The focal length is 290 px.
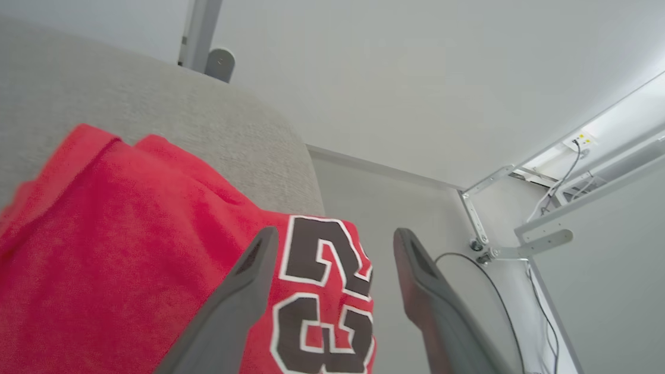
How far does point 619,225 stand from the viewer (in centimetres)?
75.2

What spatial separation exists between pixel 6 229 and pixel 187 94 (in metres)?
0.190

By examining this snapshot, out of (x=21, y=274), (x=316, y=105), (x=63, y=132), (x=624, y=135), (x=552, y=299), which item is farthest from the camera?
(x=624, y=135)

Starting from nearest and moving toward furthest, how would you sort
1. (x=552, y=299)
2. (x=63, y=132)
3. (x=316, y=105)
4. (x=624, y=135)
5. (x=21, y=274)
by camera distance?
(x=21, y=274)
(x=63, y=132)
(x=316, y=105)
(x=552, y=299)
(x=624, y=135)

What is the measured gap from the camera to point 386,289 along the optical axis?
0.677 metres

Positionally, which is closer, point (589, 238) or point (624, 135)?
point (589, 238)

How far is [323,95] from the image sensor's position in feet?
2.016

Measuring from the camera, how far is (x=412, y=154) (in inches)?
31.80

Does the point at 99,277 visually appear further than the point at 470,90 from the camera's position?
No

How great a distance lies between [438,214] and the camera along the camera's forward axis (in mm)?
921

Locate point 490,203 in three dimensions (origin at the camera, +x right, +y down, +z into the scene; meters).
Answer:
(0.577, 0.062, 1.077)

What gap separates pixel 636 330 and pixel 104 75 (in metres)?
1.106

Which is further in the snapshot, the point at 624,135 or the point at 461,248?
the point at 624,135

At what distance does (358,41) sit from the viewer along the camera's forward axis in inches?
20.39

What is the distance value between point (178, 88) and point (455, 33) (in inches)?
19.02

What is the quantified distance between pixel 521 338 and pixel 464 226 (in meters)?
0.341

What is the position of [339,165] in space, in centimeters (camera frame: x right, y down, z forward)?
(2.0, -6.2, 83.0)

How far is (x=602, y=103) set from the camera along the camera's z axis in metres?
0.754

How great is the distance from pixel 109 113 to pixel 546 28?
0.715 metres

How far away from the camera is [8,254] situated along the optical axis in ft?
0.473

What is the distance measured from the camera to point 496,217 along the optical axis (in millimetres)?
1046

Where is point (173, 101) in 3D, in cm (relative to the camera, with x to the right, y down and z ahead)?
(-15.2, -8.2, 27.6)

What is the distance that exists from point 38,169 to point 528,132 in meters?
0.975
